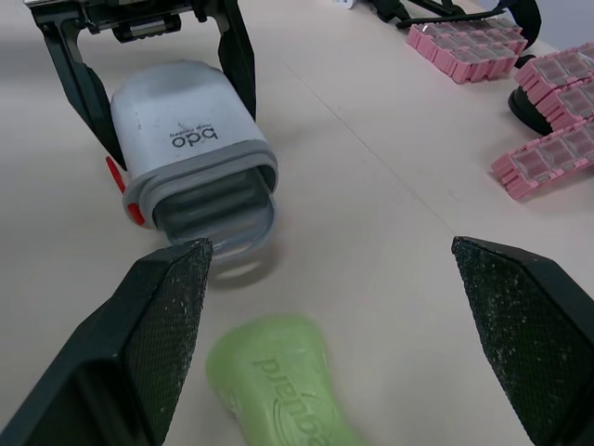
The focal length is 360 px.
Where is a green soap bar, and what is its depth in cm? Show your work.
Location: (266, 367)
Endpoints: (233, 413), (329, 375)
Size in the image = √((329 - 233)² + (413 - 375)²) = 103 px
True size ≈ 3.8 cm
Distance from the camera = focal length × true size / size in the image = 360 × 3.8 / 103 = 13.3 cm
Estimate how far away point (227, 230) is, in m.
0.16
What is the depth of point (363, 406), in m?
0.15
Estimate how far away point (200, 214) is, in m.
0.16
